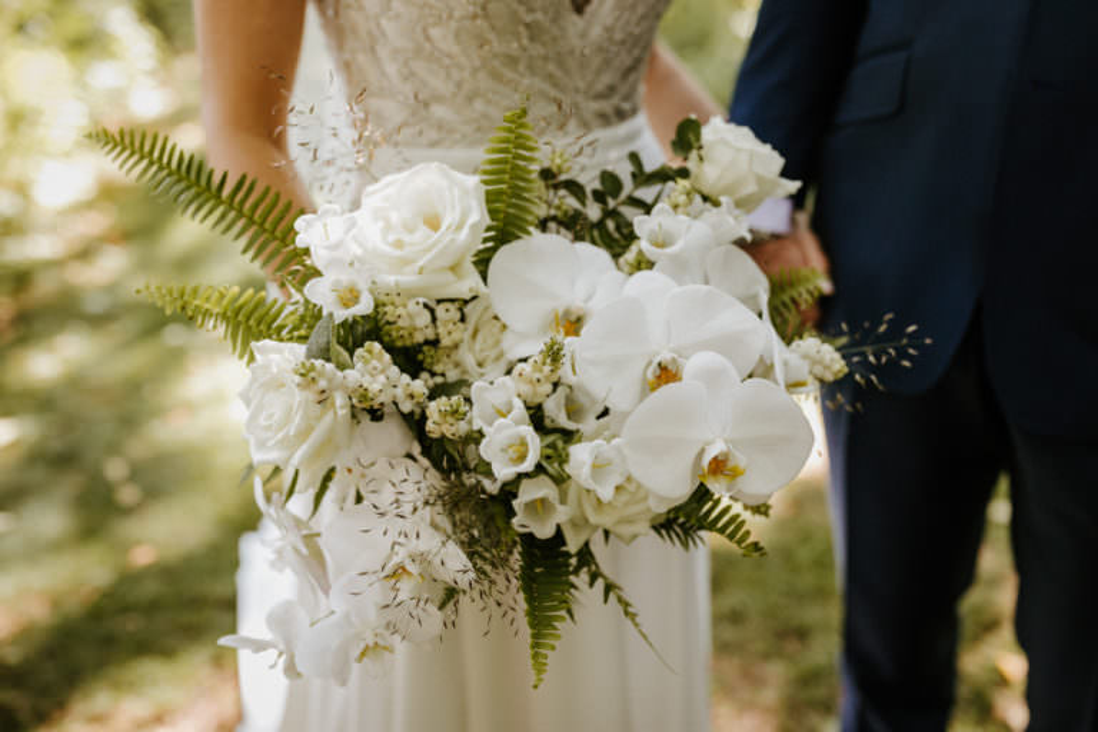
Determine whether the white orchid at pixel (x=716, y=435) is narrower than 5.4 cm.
No.
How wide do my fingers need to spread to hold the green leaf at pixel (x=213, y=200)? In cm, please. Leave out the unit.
3.3
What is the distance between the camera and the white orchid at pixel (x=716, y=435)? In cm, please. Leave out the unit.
66.1
